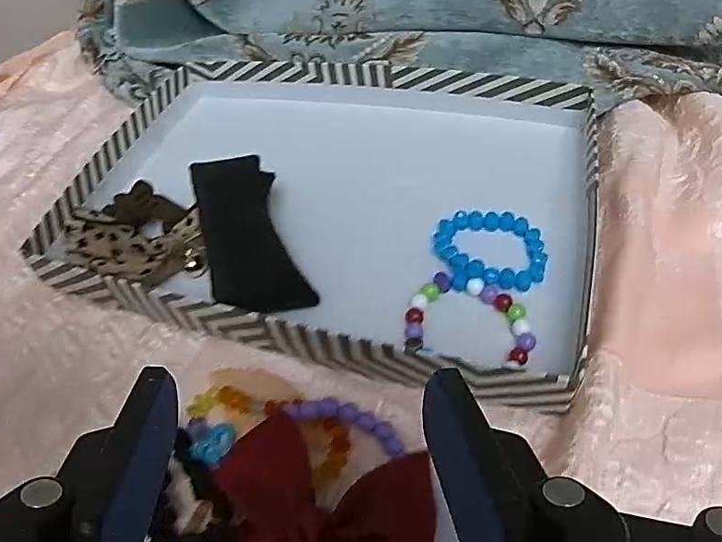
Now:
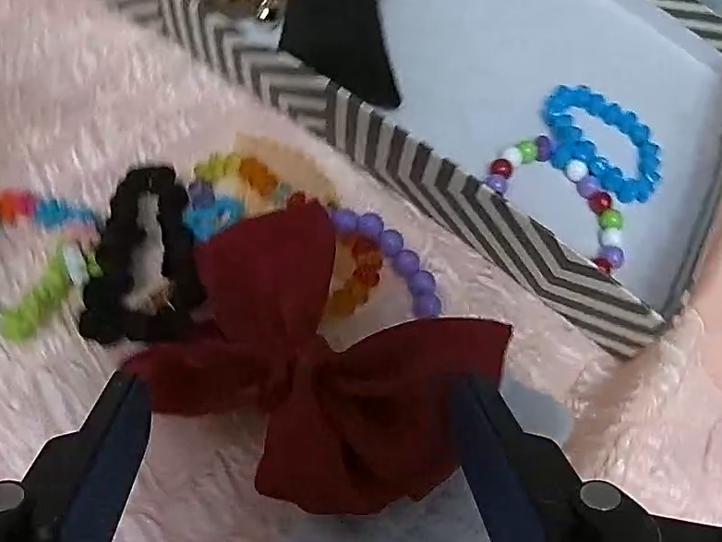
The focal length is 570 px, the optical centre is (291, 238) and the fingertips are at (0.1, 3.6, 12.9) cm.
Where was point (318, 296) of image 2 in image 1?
[306, 474]
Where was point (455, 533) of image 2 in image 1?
out of view
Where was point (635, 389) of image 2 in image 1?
[574, 436]
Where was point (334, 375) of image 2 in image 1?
[334, 529]
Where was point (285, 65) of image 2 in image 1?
[222, 311]
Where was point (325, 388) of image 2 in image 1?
[330, 541]
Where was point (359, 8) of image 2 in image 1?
[260, 235]
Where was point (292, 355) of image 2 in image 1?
[299, 524]
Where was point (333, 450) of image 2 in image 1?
out of view
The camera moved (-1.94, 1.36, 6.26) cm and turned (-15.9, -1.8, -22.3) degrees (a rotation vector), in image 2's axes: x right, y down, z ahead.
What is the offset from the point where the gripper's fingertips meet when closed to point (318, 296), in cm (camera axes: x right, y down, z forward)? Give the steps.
In image 1: (306, 474)
Lens distortion: too large to triangulate
Estimated depth ~ 15.8 cm
Right of the camera = (x - centre x) * depth / focal length = (318 - 291) * 15.8 / 570 = 0.7 cm
Down from the camera = (y - centre y) * depth / focal length = (296 - 238) * 15.8 / 570 = 1.6 cm
From the fingertips = (right, down, depth) - fingertips = (0.7, 1.6, 15.8) - (0.1, 3.6, 12.9) = (0.6, -2.0, 2.9) cm
Between the fingers? no
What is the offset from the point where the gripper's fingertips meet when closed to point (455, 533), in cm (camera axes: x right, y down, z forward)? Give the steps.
In image 1: out of view, so can't triangulate
Estimated depth ~ 11.8 cm
Right of the camera ~ 3.9 cm
Down from the camera ~ 7.0 cm
From the fingertips = (right, down, depth) - fingertips = (3.9, 7.0, 11.8) - (0.1, 3.6, 12.9) = (3.8, 3.4, -1.1) cm
Between the fingers? no
